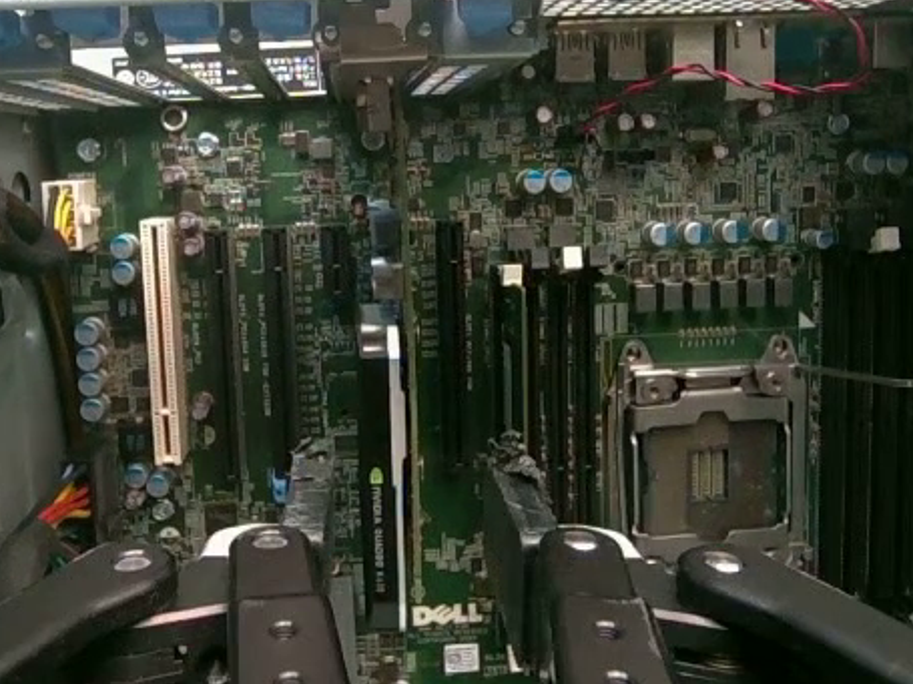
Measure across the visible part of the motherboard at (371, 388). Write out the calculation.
Real span ≈ 26.8 cm
Endpoints: (113, 437), (829, 303)
Span in pixels = sqrt((829 - 113)^2 + (437 - 303)^2) = 728 px
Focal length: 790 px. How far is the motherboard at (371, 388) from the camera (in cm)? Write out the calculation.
Depth = focal length * real span / span in pixels = 790 * 26.8 / 728 = 29.1 cm
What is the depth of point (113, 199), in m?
0.28
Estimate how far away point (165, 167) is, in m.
0.28
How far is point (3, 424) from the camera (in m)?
0.24
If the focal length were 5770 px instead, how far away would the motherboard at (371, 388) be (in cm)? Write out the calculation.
Depth = focal length * real span / span in pixels = 5770 * 26.8 / 728 = 212.4 cm
